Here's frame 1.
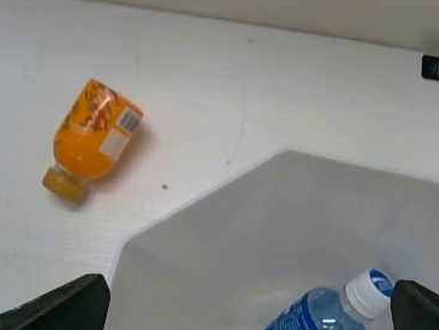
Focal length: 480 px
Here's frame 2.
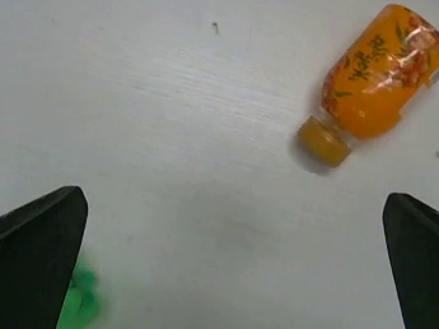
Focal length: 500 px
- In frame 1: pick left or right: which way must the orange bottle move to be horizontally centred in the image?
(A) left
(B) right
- (B)
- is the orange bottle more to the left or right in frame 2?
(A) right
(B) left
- (A)
